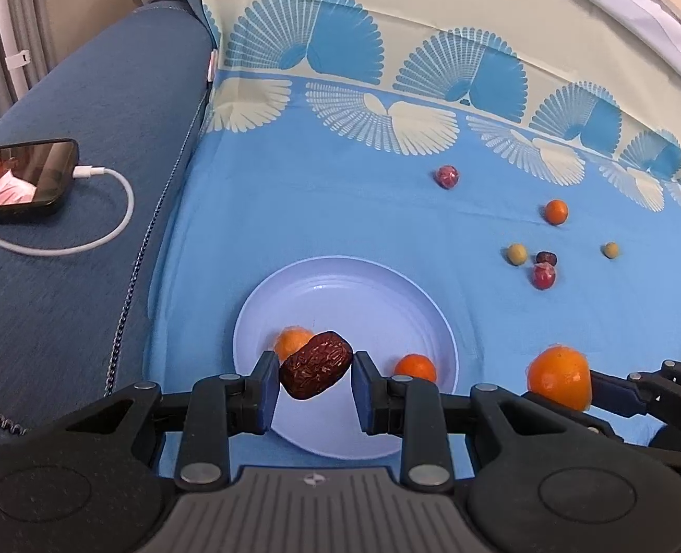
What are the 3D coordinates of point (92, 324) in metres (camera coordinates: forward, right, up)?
(0.227, -0.170, -0.034)

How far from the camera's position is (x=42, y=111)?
0.246 m

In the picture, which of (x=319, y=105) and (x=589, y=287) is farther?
(x=319, y=105)

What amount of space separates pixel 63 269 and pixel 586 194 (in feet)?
2.468

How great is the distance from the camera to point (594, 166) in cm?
66.7

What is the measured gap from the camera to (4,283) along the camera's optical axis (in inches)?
6.47

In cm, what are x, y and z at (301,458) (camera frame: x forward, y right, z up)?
(27.8, -2.9, -14.2)

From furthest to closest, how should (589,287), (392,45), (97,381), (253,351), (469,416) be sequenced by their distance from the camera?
(392,45) → (589,287) → (253,351) → (97,381) → (469,416)

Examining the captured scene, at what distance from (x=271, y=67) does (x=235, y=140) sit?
0.157 m

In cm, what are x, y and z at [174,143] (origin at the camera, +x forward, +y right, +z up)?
(39.8, -19.0, 15.3)

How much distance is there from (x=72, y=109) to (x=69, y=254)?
0.159 metres

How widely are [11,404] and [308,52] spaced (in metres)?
0.607

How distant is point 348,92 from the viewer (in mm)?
603

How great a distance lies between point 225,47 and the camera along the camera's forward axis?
517 mm

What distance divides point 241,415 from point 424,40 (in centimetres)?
65.4

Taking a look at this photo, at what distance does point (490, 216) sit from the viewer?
504 millimetres

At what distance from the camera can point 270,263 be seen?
39.3 centimetres

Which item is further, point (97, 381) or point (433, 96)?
point (433, 96)

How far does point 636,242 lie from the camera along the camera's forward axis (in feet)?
1.793

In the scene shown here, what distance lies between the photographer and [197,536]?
0.145 ft

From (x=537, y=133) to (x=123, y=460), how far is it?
82.9cm

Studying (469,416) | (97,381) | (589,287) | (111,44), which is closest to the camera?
(469,416)
